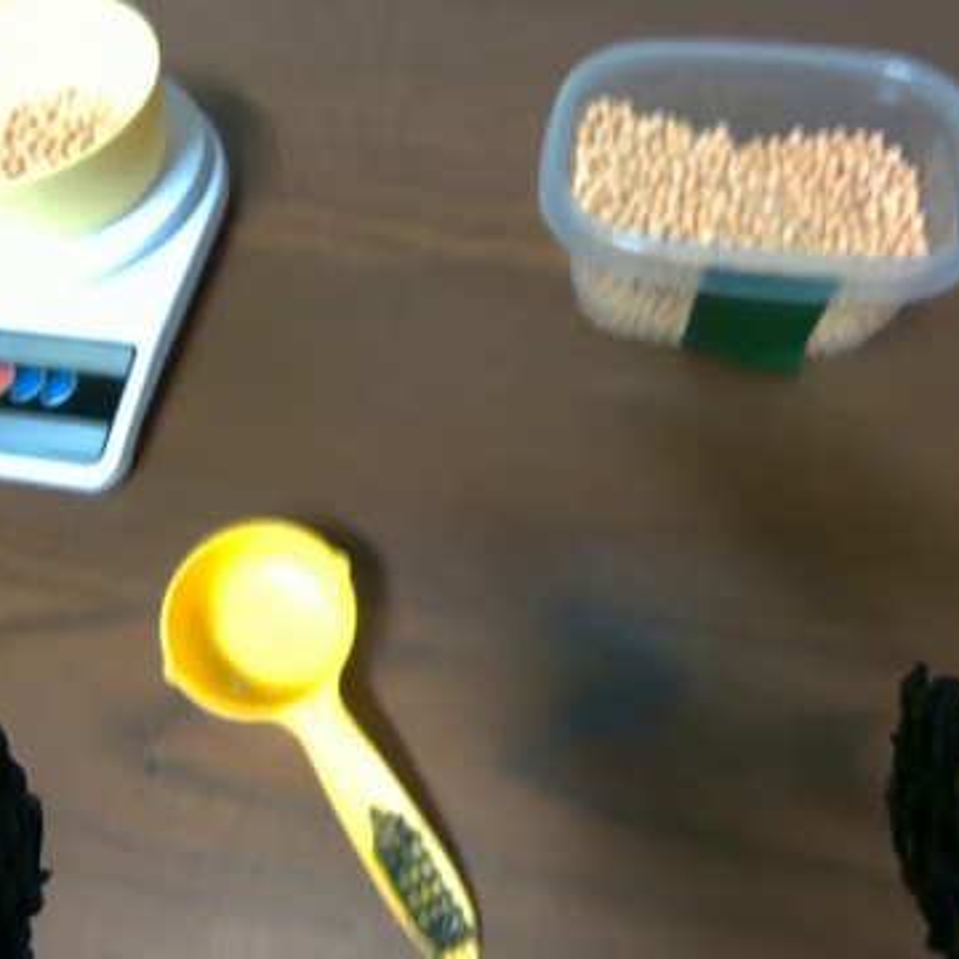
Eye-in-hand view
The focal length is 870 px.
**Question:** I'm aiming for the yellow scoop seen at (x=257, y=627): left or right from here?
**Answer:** Left.

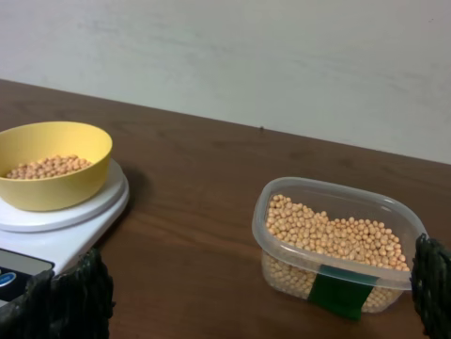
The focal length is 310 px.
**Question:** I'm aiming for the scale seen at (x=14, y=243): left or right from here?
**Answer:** Left.

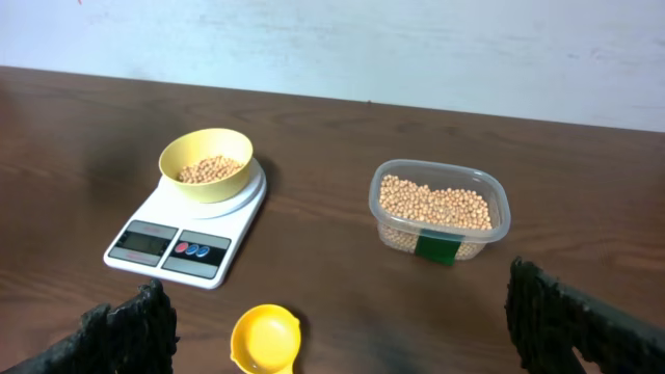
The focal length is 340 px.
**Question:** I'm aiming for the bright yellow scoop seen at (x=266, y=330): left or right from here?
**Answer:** Left.

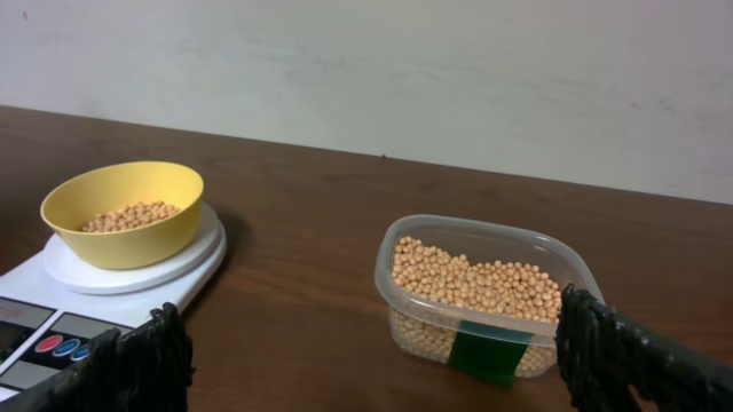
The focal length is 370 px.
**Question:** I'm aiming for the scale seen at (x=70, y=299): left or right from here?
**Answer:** Left.

